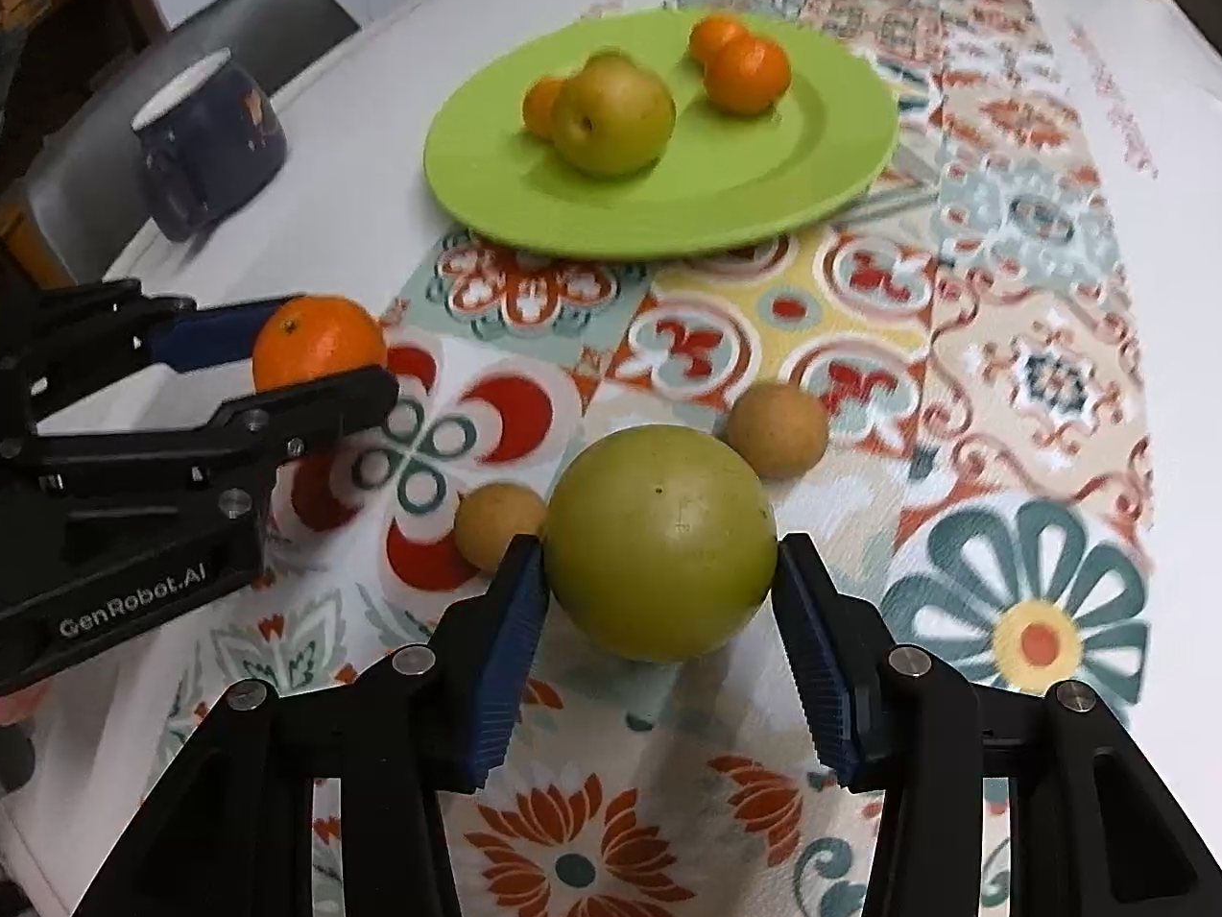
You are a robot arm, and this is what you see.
<question>Looking at the picture, what's the actual width of the large green fruit at x=659, y=522? Round it. Spell it out.</question>
<answer>five centimetres</answer>
<question>Quick check: how far is the green plate at x=729, y=180 from the large green fruit at x=659, y=522? Round it. Spell it out.</question>
<answer>seventeen centimetres</answer>
<question>In terms of depth, which comes first from the camera: the large green fruit at x=659, y=522 or the green plate at x=729, y=180?</question>
<answer>the large green fruit</answer>
